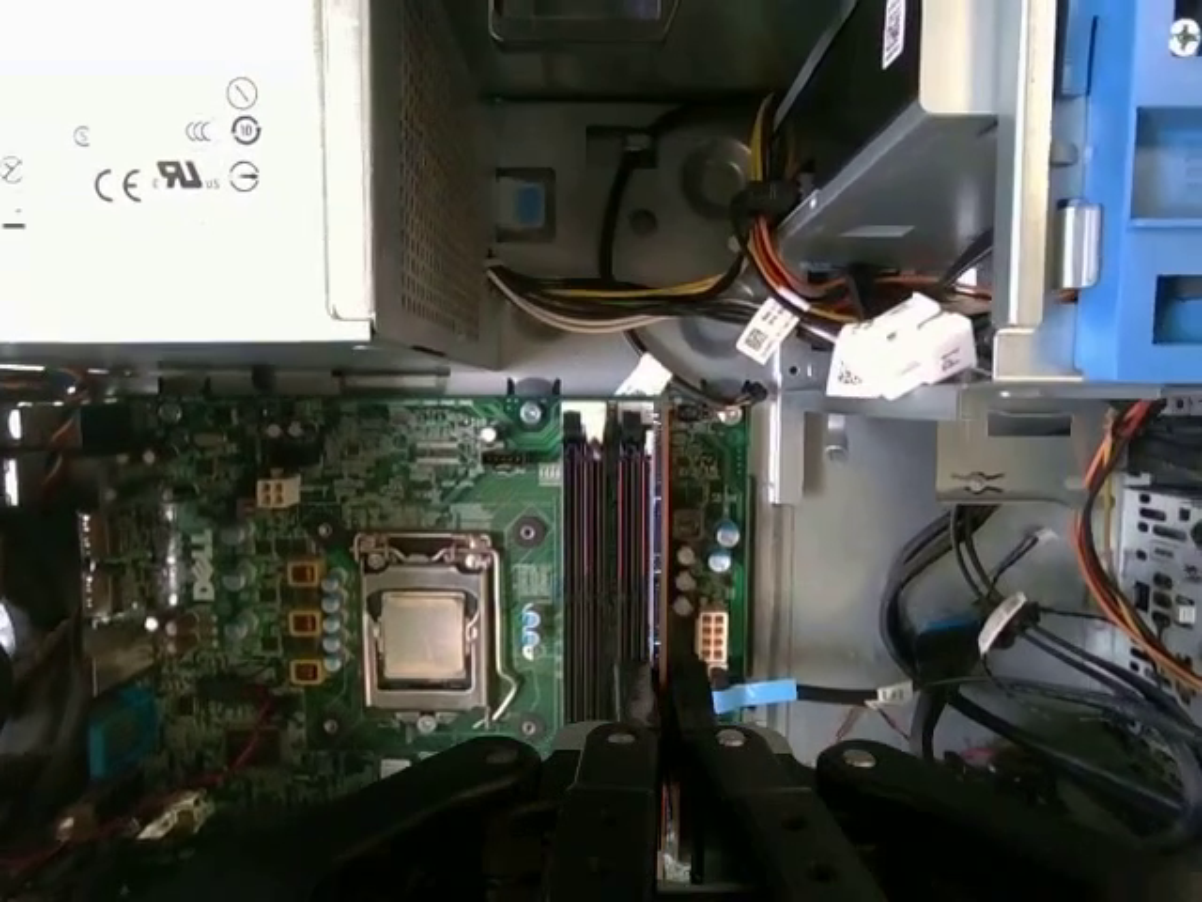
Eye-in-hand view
1. On a slide of this picture viewed from its printed side, which way from the blue drive bracket at (1140, 85) is the CPU socket at (432, 583), left or right?
left
2. Using top-left origin pixel coordinates, which of the CPU socket at (432, 583) or the blue drive bracket at (1140, 85) has the minimum vertical coordinate?
the blue drive bracket
3. For an observer opposite the camera and looking at it, does the CPU socket at (432, 583) appear to the right of the blue drive bracket at (1140, 85)?
yes
4. Would a stick that only spans the distance from the camera to the CPU socket at (432, 583) be long enough to touch the blue drive bracket at (1140, 85) from the camera?
yes
